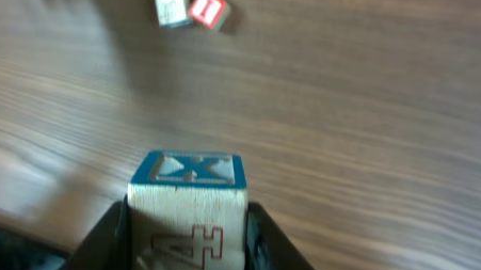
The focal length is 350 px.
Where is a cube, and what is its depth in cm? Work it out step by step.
Pixel: (187, 194)
Opposite edges: (130, 217), (245, 217)
Size in pixels = 245 - 130 = 115 px
True size ≈ 2.8 cm
Distance = focal length × true size / size in pixels = 350 × 2.8 / 115 = 8.5 cm
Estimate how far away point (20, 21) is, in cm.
44.7
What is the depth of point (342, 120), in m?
0.348
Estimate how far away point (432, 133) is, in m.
0.326
